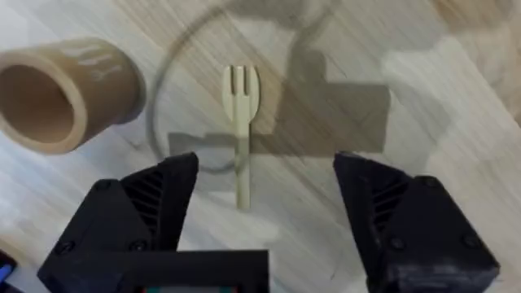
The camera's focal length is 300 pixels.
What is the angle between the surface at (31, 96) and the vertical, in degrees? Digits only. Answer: 6
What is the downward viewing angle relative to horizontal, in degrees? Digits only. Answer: 63
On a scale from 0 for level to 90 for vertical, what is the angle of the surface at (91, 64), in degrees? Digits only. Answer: 90
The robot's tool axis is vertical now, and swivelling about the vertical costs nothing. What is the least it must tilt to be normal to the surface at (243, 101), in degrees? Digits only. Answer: 6
